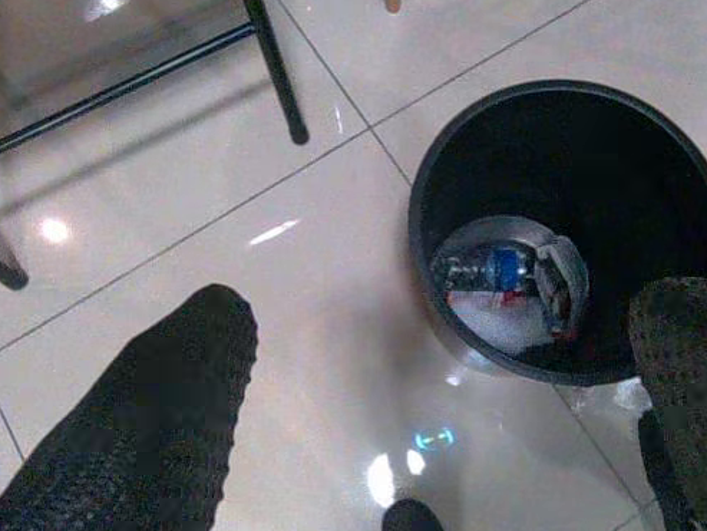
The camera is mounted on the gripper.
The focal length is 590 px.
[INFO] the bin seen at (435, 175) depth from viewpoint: 48 cm.
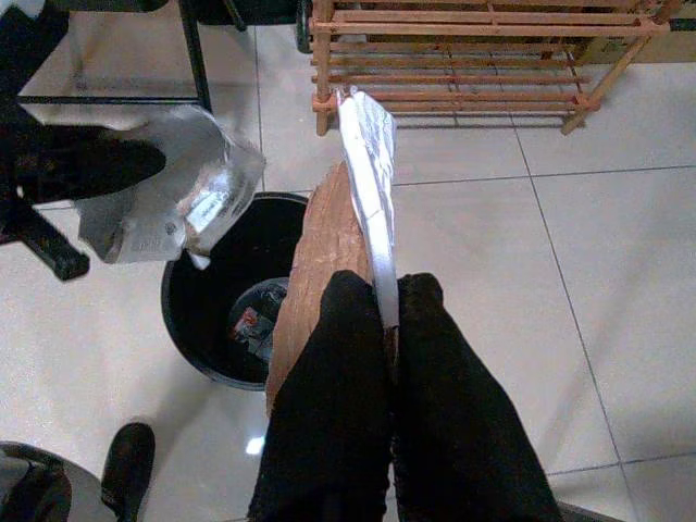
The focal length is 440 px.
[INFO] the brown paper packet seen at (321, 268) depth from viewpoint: 12 cm.
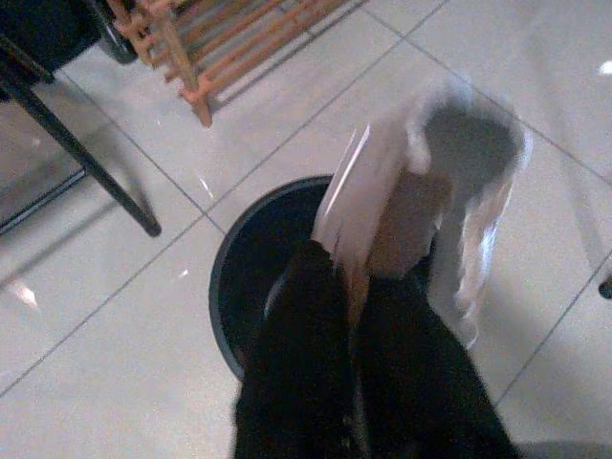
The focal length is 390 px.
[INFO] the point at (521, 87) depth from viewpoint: 75 cm.
